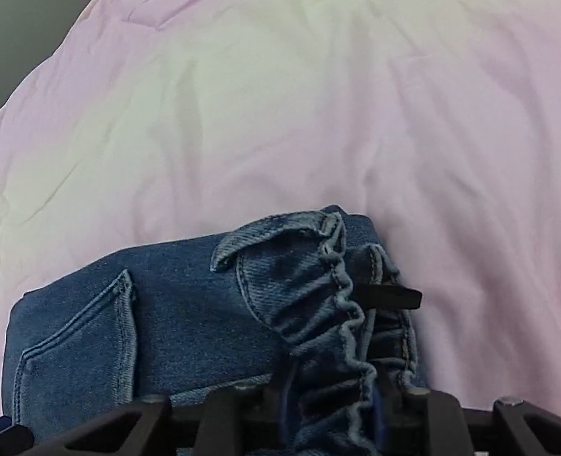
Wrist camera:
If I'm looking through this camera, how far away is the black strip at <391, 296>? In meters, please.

That's 0.131 meters.

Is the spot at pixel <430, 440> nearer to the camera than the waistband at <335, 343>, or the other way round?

It looks like the spot at pixel <430, 440> is nearer.

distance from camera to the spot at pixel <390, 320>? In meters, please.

About 0.134 meters.

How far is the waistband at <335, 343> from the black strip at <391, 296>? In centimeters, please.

It's about 2.7 centimeters.

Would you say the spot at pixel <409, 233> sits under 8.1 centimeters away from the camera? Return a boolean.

False

